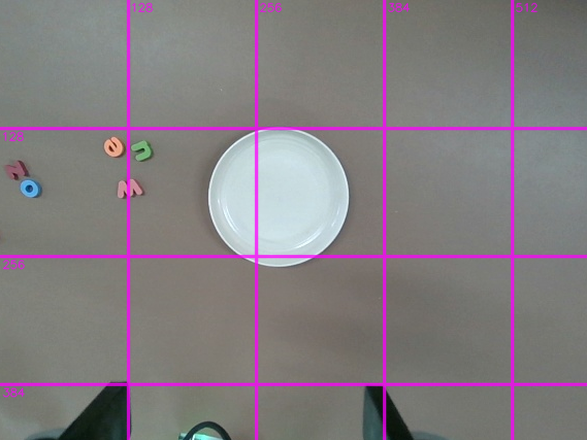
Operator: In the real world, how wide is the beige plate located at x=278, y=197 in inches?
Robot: About 7.8 in.
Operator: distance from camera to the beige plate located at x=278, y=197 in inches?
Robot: About 23.0 in.
